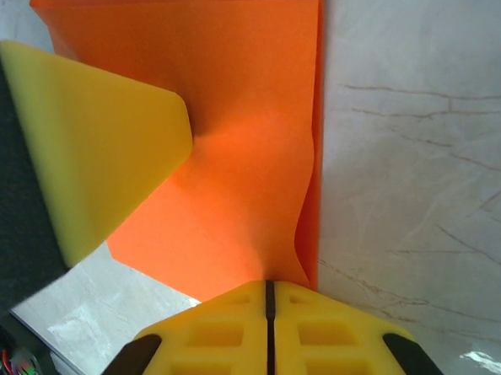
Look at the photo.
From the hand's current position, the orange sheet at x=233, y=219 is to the left.
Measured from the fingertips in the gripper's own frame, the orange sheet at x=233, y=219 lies 1.0 cm to the left, 2.2 cm up and 0.7 cm forward.
